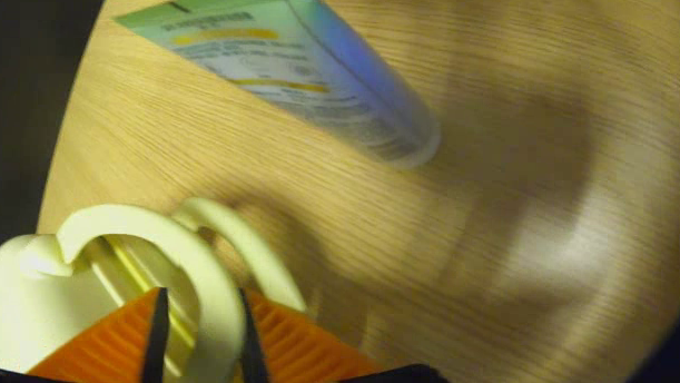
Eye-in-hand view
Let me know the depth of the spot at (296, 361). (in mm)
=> Approx. 94 millimeters.
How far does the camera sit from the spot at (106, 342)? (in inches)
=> Approx. 3.2 inches.
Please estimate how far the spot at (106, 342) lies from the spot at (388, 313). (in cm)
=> Approx. 15.1 centimeters.
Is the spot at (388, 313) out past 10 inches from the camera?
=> No.
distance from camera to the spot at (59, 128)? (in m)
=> Approx. 0.450 meters.
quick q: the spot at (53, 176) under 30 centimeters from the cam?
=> No.
